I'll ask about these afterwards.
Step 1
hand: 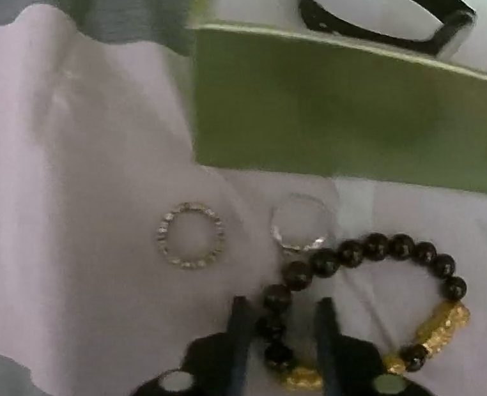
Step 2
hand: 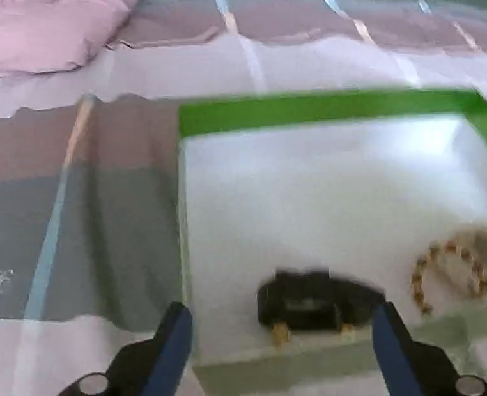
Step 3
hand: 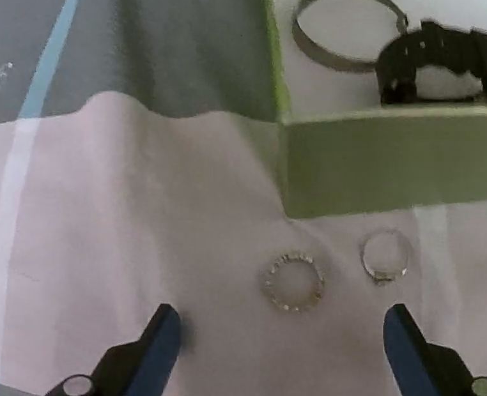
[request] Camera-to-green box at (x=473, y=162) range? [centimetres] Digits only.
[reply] 10.3
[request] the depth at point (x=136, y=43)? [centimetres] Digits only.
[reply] 18.5
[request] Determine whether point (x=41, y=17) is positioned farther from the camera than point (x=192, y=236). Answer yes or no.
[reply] Yes.
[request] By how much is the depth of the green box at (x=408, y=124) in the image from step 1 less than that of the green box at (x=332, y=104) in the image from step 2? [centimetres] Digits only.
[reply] 21.5
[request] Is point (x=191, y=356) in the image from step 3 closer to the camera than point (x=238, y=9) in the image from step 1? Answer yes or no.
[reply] Yes.
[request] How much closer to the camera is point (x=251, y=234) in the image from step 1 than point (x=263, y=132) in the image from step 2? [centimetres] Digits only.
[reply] 19.3
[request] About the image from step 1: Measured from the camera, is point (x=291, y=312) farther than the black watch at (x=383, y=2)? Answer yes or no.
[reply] No.
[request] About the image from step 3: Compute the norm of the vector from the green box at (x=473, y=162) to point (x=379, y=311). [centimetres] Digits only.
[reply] 6.2
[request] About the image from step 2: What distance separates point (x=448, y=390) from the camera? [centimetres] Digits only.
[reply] 7.0
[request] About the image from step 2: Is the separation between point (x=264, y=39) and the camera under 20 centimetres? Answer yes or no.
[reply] No.
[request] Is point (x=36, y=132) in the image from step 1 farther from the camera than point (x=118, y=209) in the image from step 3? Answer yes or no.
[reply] No.
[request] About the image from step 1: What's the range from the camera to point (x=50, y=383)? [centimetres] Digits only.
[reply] 10.5
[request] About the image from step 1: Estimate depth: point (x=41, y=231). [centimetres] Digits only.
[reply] 11.9
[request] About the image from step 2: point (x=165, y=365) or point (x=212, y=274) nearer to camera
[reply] point (x=165, y=365)
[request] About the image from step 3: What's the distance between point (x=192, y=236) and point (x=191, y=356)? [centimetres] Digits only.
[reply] 4.4
